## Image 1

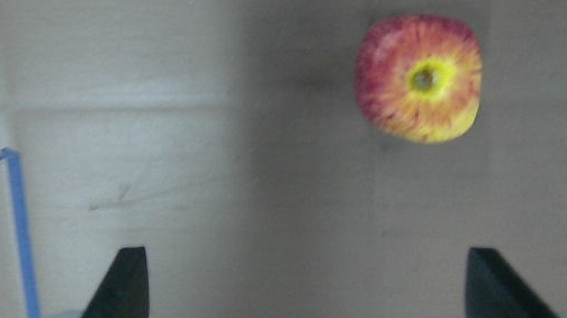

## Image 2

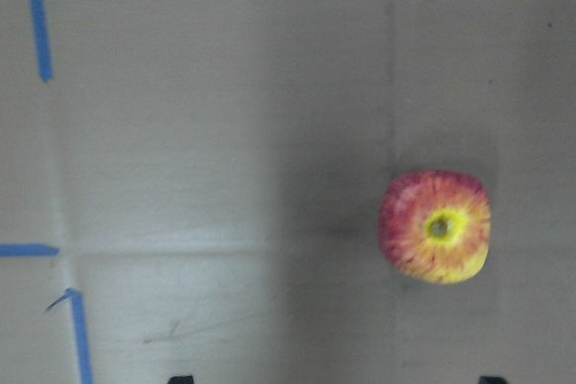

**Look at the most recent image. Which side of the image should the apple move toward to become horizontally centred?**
Left

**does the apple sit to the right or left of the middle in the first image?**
Right

